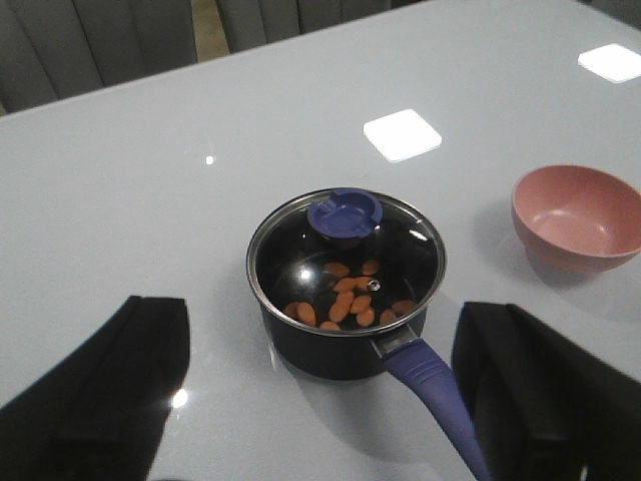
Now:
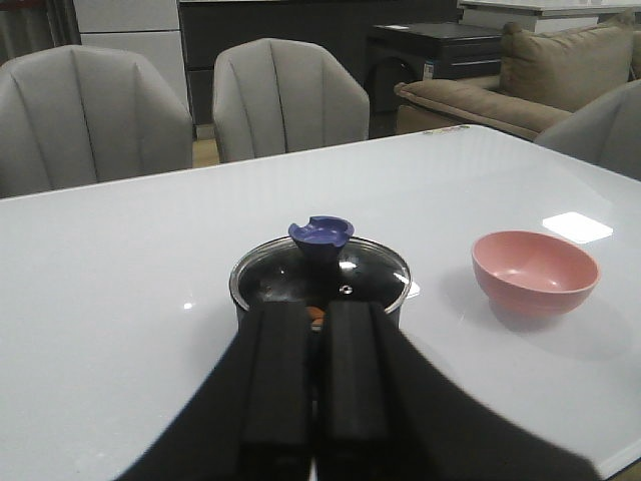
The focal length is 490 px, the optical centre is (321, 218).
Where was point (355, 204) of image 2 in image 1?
[379, 112]
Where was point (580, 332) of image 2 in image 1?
[623, 286]
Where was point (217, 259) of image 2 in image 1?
[231, 194]
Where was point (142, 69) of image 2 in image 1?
out of view
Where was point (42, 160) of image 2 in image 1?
[32, 46]
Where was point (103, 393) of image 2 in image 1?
hidden
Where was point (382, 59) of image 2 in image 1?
out of view
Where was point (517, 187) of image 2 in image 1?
[567, 79]
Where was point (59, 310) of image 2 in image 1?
[74, 266]
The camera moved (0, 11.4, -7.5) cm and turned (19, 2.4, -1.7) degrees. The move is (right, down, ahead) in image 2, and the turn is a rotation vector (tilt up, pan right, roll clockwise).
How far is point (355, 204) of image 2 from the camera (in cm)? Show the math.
In image 1: (379, 112)
Lens distortion: small
Without the rotation = (379, 112) rotated by (-19, -2.4, 1.7) degrees = (358, 278)
Parallax in y = 278 - 204 = 74 px
Pixels from centre = 278 - 218 = 60 px
Depth = (focal length * move down - pixels from centre * move ahead) / parallax = (490 * 11.4 - 60 * (-7.5)) / 74 = (5586 - (-450)) / 74 = 6036 / 74 = 81.6 cm
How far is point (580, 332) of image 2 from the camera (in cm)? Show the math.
In image 1: (623, 286)
Lens distortion: small
Without the rotation = (623, 286) rotated by (-19, -2.4, 1.7) degrees = (622, 472)
Parallax in y = 472 - 332 = 140 px
Pixels from centre = 472 - 218 = 254 px
Depth = (focal length * move down - pixels from centre * move ahead) / parallax = (490 * 11.4 - 254 * (-7.5)) / 140 = (5586 - (-1905)) / 140 = 7491 / 140 = 53.5 cm
